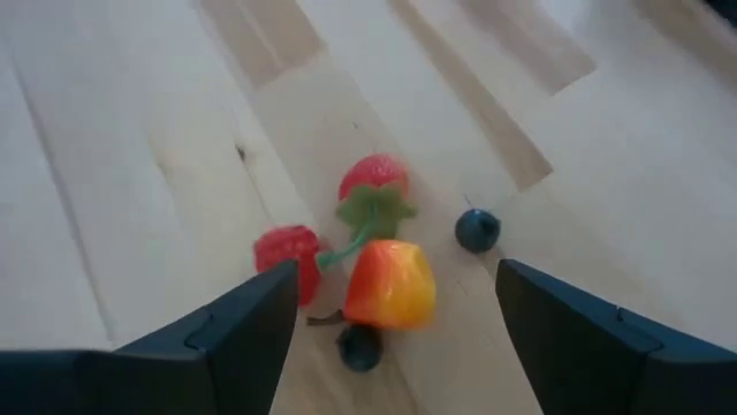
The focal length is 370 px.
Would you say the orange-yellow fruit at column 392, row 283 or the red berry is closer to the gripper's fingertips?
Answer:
The orange-yellow fruit.
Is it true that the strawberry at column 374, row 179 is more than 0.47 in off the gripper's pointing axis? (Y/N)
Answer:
Y.
